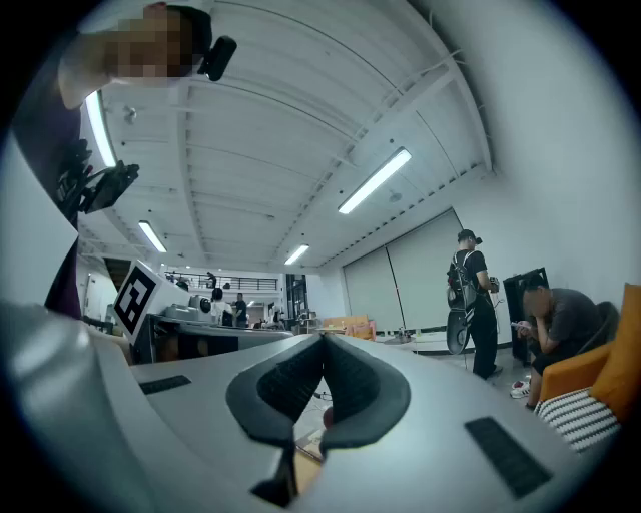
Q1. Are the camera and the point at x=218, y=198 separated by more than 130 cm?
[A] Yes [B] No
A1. [A] Yes

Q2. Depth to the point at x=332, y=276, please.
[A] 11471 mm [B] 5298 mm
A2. [B] 5298 mm

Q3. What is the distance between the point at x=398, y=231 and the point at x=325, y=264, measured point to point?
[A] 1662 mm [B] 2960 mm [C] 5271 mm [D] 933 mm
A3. [B] 2960 mm

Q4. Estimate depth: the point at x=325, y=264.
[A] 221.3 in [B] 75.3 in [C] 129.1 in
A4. [A] 221.3 in

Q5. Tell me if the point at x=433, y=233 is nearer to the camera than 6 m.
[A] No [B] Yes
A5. [B] Yes

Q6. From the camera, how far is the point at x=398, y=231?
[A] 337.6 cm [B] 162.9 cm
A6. [A] 337.6 cm

